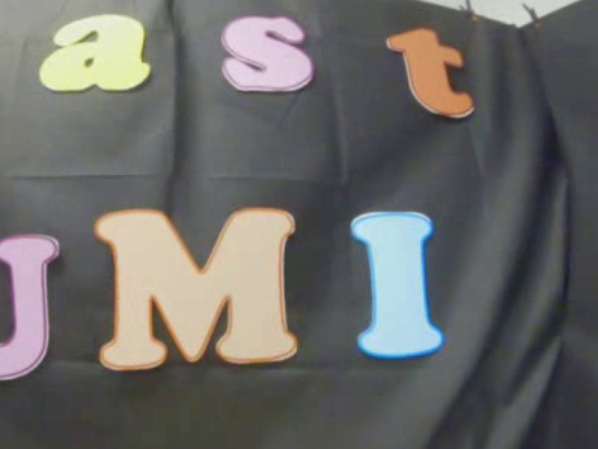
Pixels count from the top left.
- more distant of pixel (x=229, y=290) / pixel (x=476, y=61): pixel (x=476, y=61)
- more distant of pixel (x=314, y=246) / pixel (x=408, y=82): pixel (x=408, y=82)
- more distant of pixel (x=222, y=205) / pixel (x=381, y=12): pixel (x=381, y=12)
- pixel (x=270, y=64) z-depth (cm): 107.3
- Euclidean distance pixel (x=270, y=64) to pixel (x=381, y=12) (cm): 42.9
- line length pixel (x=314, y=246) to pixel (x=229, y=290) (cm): 18.9
